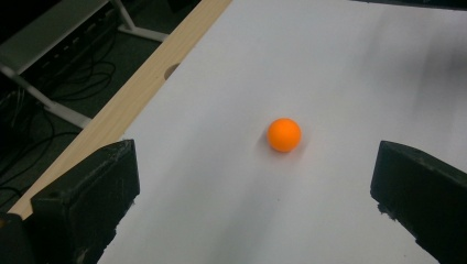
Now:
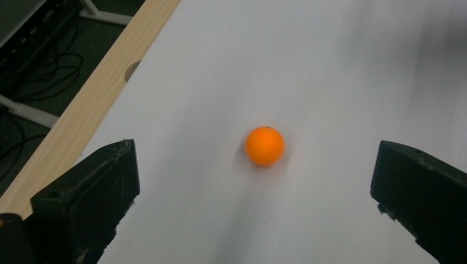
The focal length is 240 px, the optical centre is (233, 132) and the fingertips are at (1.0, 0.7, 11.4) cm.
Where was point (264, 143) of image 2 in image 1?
[284, 132]
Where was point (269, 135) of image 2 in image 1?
[288, 126]
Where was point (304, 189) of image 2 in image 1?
[315, 177]
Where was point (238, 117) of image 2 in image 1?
[262, 112]
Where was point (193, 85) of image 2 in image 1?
[224, 85]
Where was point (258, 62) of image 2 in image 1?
[283, 68]
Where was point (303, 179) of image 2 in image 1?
[315, 168]
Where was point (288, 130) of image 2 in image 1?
[304, 123]
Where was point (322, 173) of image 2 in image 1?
[332, 164]
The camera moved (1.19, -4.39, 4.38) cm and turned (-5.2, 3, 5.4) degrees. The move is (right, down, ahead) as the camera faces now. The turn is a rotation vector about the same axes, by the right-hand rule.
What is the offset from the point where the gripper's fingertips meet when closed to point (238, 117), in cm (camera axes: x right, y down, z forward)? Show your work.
Same point in image 1: (262, 112)
Lens distortion: small
With the camera's turn undone = (262, 112) rotated by (5.2, -3, -5.4) degrees = (247, 88)
Disparity in y = 88 - 117 = -29 px
Pixels from centre = 88 - 132 = -44 px
Depth = (focal length * move down - pixels from centre * move ahead) / disparity = (240 * (-4.39) - (-44) * 4.38) / (-29) = (-1053.6 - (-192.72)) / (-29) = -860.88 / (-29) = 29.7 cm
Right of the camera = (x - centre x) * depth / focal length = (238 - 233) * 29.7 / 240 = 0.6 cm
Down from the camera = (y - centre y) * depth / focal length = (117 - 132) * 29.7 / 240 = -1.9 cm
From the fingertips = (right, down, depth) - fingertips = (0.6, -1.9, 29.7) - (1.0, 0.7, 11.4) = (-0.4, -2.6, 18.3) cm
Between the fingers? no
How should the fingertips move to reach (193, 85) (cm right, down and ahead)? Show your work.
Same point in image 1: (224, 85)
Lens distortion: small
With the camera's turn undone = (224, 85) rotated by (5.2, -3, -5.4) degrees = (205, 63)
Disparity in y = 63 - 85 = -22 px
Pixels from centre = 63 - 132 = -69 px
Depth = (focal length * move down - pixels from centre * move ahead) / disparity = (240 * (-4.39) - (-69) * 4.38) / (-22) = (-1053.6 - (-302.22)) / (-22) = -751.38 / (-22) = 34.2 cm
Right of the camera = (x - centre x) * depth / focal length = (193 - 233) * 34.2 / 240 = -5.7 cm
Down from the camera = (y - centre y) * depth / focal length = (85 - 132) * 34.2 / 240 = -6.7 cm
From the fingertips = (right, down, depth) - fingertips = (-5.7, -6.7, 34.2) - (1.0, 0.7, 11.4) = (-6.7, -7.4, 22.8) cm
Between the fingers? no
